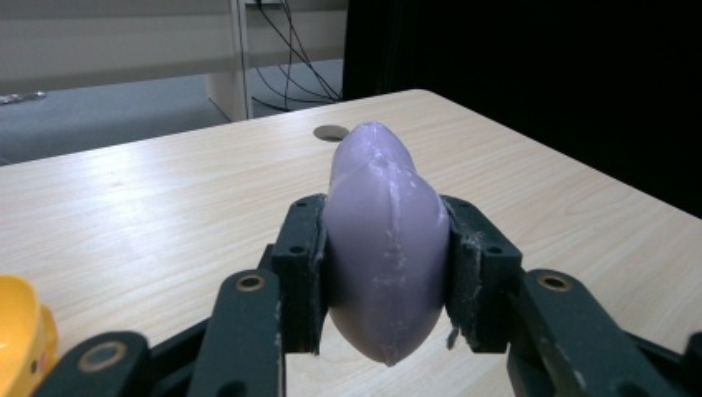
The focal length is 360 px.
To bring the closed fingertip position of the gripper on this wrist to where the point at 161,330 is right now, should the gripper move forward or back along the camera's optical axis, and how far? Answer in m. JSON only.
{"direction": "forward", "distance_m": 0.118}

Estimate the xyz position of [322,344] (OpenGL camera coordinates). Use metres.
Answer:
(-0.019, -0.095, -0.233)

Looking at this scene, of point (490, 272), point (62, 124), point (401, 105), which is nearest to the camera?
point (490, 272)

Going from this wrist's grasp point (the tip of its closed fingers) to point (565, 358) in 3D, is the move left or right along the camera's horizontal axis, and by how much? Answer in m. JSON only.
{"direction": "right", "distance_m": 0.021}

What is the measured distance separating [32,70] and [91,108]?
999mm

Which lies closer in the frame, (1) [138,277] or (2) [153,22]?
(1) [138,277]

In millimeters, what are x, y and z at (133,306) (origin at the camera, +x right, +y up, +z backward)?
(-149, -74, -243)

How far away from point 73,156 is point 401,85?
139.6 centimetres

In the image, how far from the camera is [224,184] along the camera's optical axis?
0.370 m

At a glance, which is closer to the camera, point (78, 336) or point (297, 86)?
point (78, 336)

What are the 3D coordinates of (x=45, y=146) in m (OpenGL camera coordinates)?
(-1.576, 0.271, -1.838)

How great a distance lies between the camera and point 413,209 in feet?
0.262

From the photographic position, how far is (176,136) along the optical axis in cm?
44.5

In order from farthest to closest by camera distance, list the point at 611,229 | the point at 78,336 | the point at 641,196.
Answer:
1. the point at 641,196
2. the point at 611,229
3. the point at 78,336

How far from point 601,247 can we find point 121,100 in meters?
2.789

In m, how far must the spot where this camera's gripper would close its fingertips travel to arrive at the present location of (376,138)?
0.027

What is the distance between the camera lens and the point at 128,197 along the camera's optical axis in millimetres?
339

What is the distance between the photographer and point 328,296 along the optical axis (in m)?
0.088

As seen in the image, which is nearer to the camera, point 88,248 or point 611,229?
point 88,248

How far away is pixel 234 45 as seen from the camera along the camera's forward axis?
5.578 feet

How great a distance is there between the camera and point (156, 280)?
26.3 centimetres

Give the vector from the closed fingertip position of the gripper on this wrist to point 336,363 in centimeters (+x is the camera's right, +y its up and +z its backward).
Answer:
(-1.8, -9.5, -11.0)

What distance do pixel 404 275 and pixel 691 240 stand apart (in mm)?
431

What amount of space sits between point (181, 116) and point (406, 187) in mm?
2464

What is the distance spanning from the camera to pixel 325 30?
6.168 feet

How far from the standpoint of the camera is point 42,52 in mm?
1325

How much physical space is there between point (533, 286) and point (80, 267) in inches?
12.31
